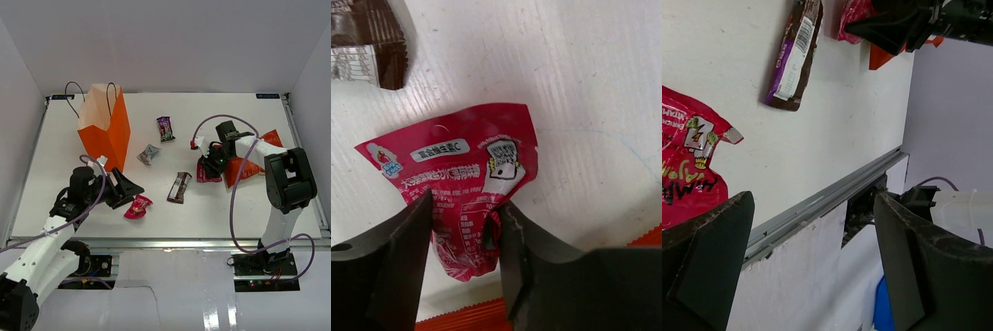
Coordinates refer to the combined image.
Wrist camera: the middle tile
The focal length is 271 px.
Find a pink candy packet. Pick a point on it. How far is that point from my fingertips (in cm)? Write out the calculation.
Where the fingertips would meet: pixel (464, 199), depth ≈ 14.9 cm
Pink candy packet: pixel (455, 155), depth ≈ 12.7 cm
Forward = object depth − fingertip depth = 12.7 − 14.9 = -2.2 cm
Right of the fingertips ≈ -0.3 cm
Down from the fingertips ≈ -2.3 cm
Distance = √(forward² + right² + down²) = √((-2.2)² + (-0.3)² + (-2.3)²) = 3.2 cm
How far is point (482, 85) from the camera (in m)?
0.131
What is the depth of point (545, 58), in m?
0.124
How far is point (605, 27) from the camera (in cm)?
11.8
